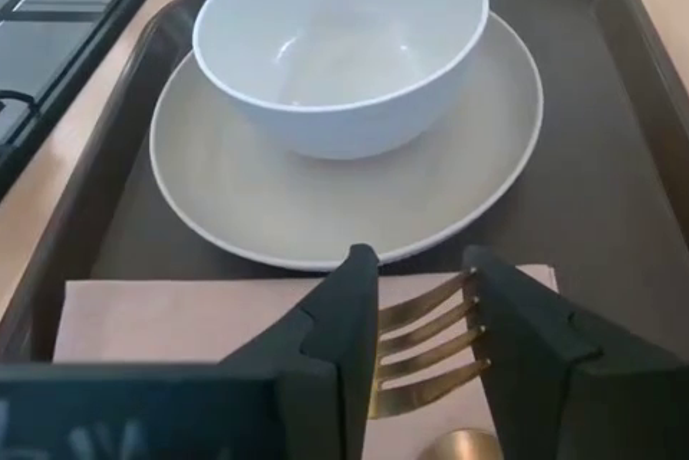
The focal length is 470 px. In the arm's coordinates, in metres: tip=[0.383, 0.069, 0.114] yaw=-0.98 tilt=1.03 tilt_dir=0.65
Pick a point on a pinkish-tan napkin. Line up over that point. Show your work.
Pinkish-tan napkin: at (158, 321)
Spot straight below the gripper: (429, 404)
Offset right in the picture ~ -0.128 m
Offset up in the picture ~ 0.040 m
Picture right, in the arm's axes = (cos(yaw), sin(yaw)) = (cos(-0.98), sin(-0.98)) = (0.557, -0.830)
Picture up, in the arm's axes = (-sin(yaw), cos(yaw)) = (0.830, 0.557)
Move = offset right * picture right + offset up * picture up = -0.128 * (0.557, -0.830) + 0.040 * (0.830, 0.557) = (-0.038, 0.129) m
New position = tip + move = (0.383, 0.069) + (-0.038, 0.129) = (0.345, 0.198) m
Length of the move = sqrt((-0.038)**2 + 0.129**2) = 0.134 m
Already lined up (within 0.02 m)? 0.134 >= 0.02, so no
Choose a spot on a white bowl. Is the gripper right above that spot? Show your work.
White bowl: at (338, 33)
Spot straight below the gripper: (429, 404)
Offset right in the picture ~ -0.042 m
Offset up in the picture ~ 0.208 m
Picture right, in the arm's axes = (cos(yaw), sin(yaw)) = (cos(-0.98), sin(-0.98)) = (0.557, -0.830)
Picture up, in the arm's axes = (-sin(yaw), cos(yaw)) = (0.830, 0.557)
Move = offset right * picture right + offset up * picture up = -0.042 * (0.557, -0.830) + 0.208 * (0.830, 0.557) = (0.149, 0.151) m
New position = tip + move = (0.383, 0.069) + (0.149, 0.151) = (0.532, 0.220) m
Length of the move = sqrt(0.149**2 + 0.151**2) = 0.212 m
Lined up (within 0.02 m)? 0.212 >= 0.02, so no
